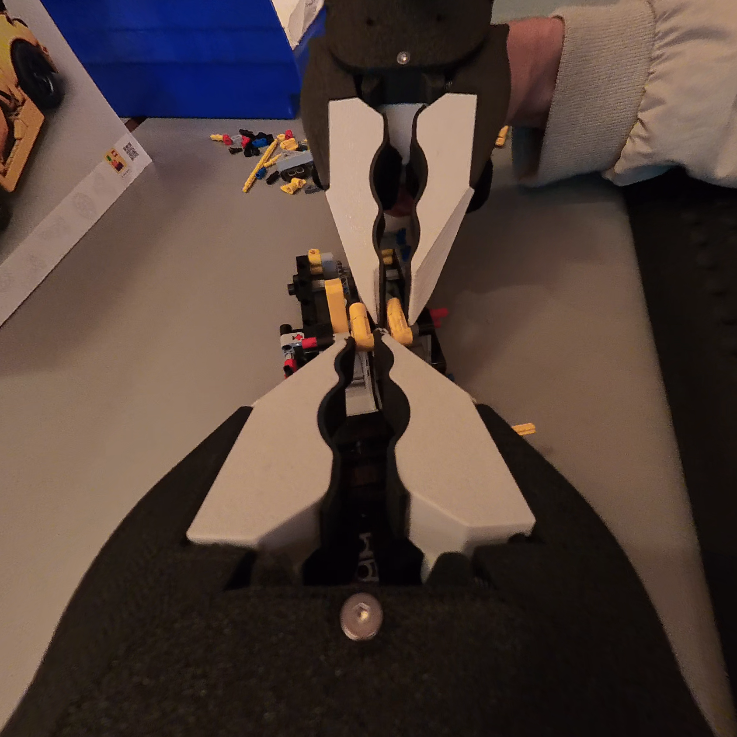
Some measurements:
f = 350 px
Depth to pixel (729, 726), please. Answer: Estimated at 126 mm.
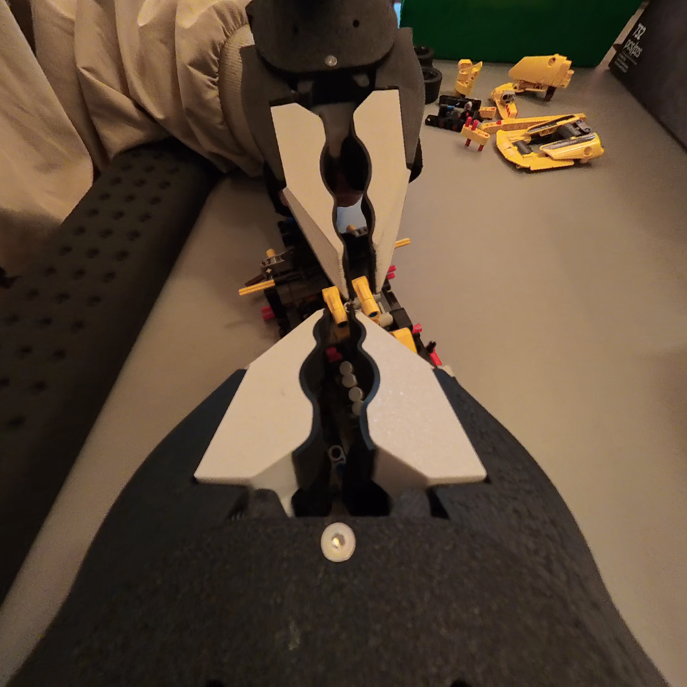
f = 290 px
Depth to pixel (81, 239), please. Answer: Estimated at 228 mm.
